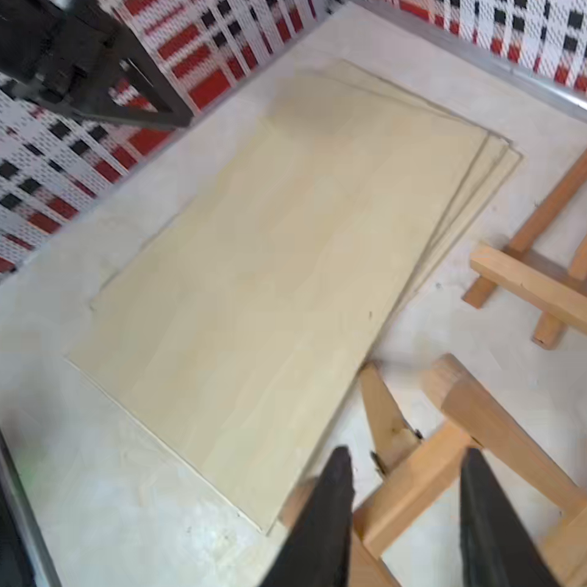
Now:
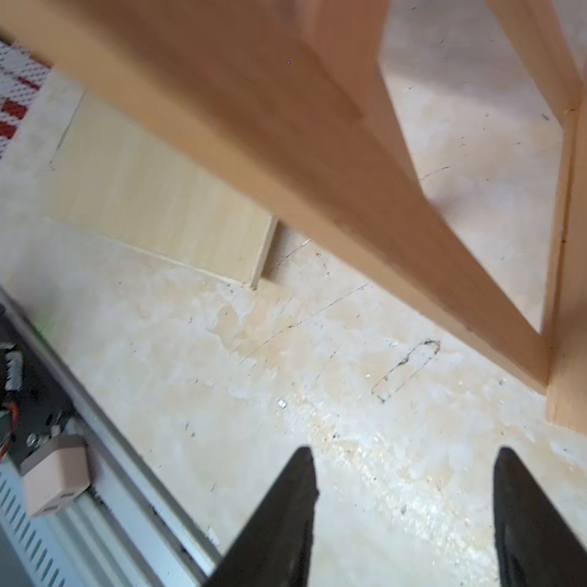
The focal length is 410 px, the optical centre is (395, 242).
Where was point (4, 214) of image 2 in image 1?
[17, 320]
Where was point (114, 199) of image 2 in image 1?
[149, 374]
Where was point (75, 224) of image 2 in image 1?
[101, 382]
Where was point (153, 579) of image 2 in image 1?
out of view
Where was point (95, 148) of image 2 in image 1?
[143, 310]
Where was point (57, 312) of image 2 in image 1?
[45, 459]
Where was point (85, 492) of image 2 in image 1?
out of view
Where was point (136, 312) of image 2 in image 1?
[134, 496]
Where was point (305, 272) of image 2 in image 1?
hidden
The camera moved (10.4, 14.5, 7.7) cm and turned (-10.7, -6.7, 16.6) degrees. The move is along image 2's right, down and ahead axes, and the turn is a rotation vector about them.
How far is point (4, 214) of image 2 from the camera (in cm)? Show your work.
In image 1: (17, 320)
Lens distortion: small
Without the rotation = (17, 320) rotated by (10.7, 6.7, -16.6) degrees = (131, 325)
Disparity in x = 131 - 4 = 127 px
Pixels from centre = 131 - 395 = -264 px
Depth = (focal length × move right - pixels from centre × move ahead) / disparity = (410 × 10.4 - (-264) × 7.7) / 127 = (4264 - (-2032.8)) / 127 = 6296.8 / 127 = 49.6 cm
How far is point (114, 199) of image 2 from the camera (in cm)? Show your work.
In image 1: (149, 374)
Lens distortion: small, but non-square pixels can throw off triangulation
Depth ≈ 39.7 cm
